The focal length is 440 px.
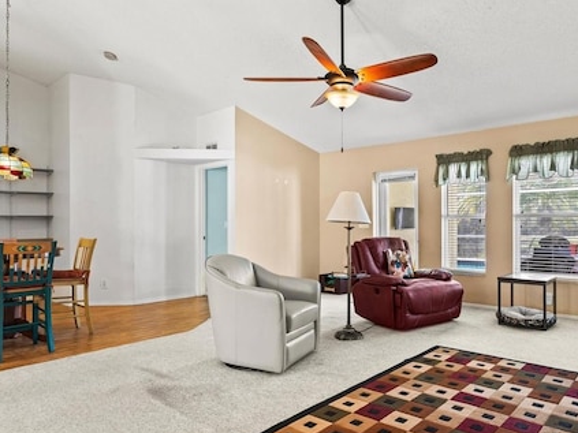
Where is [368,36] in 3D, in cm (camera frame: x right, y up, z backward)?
(78, 173, -423)

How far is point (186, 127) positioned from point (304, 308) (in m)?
4.65

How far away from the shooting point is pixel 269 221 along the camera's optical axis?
6.97m

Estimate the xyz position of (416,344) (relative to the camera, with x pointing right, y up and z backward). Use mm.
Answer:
(1188, -1200, -3919)

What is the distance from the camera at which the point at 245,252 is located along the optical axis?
6.52m

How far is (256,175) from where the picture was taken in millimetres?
6789

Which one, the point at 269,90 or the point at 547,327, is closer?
the point at 547,327

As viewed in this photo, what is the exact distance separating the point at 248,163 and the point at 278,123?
2.67ft

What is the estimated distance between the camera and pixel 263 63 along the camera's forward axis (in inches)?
205

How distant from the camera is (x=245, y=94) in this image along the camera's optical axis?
6196 millimetres

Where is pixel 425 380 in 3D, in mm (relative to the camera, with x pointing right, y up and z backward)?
(972, -1166, -2966)

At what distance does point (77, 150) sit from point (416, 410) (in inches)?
235

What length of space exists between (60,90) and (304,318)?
5564mm

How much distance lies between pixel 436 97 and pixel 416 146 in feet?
4.55

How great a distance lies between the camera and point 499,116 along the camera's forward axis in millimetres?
5302

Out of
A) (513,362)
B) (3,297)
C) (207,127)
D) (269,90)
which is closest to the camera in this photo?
(513,362)

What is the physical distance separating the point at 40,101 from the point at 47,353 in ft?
15.2

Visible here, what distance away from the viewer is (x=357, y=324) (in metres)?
4.81

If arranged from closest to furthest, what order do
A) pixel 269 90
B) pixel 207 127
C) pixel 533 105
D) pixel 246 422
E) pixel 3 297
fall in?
pixel 246 422 < pixel 3 297 < pixel 533 105 < pixel 269 90 < pixel 207 127

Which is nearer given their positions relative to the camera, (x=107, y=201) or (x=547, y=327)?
(x=547, y=327)

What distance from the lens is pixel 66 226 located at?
6.68 metres

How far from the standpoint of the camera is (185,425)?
2.43 metres
